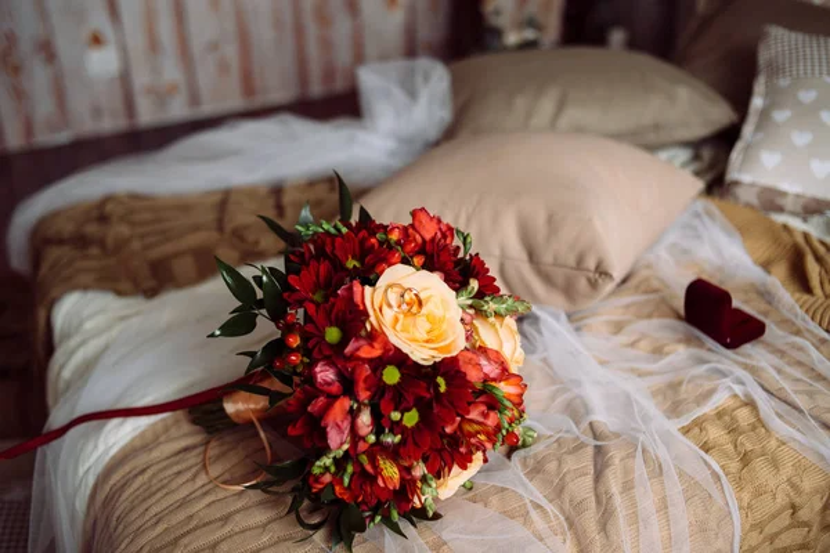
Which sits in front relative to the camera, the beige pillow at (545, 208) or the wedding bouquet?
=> wedding bouquet
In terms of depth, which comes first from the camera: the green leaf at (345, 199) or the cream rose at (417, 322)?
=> cream rose
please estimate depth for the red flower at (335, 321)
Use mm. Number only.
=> 825
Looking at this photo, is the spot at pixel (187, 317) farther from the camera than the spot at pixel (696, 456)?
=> Yes.
